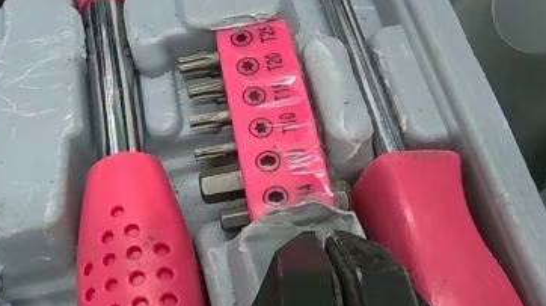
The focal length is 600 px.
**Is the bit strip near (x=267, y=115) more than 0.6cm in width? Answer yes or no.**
Yes.

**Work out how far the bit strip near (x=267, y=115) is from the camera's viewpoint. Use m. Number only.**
0.116

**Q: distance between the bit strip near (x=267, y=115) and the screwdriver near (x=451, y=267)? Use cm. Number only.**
4.5

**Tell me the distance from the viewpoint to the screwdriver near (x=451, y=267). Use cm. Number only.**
9.8

